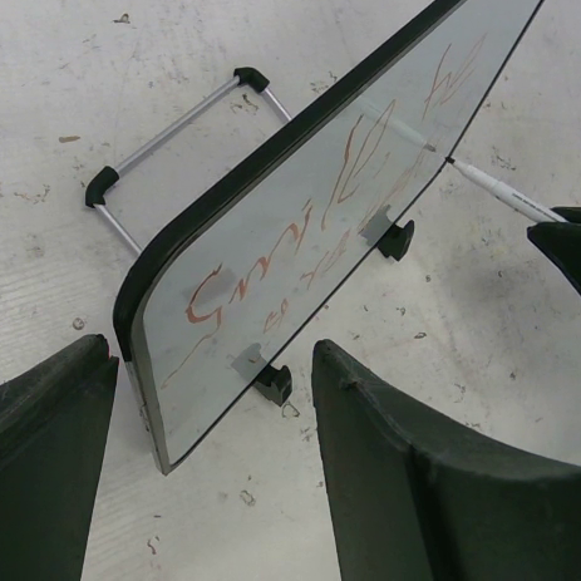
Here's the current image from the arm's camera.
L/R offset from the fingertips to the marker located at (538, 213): right by 19.0 centimetres
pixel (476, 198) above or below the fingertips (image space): above
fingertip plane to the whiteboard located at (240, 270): 2.4 centimetres
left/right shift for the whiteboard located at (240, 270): right by 0.8 centimetres
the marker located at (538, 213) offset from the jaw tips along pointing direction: 15.9 centimetres
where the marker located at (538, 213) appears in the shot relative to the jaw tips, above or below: above
